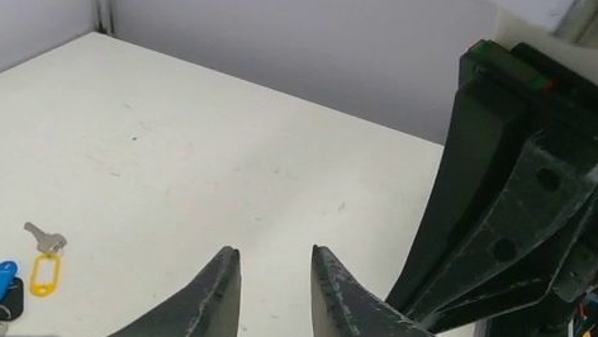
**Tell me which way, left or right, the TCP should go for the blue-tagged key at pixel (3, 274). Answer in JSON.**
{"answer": "left"}

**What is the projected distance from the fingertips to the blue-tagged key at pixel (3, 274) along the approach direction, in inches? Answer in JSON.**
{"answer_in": 5.7}

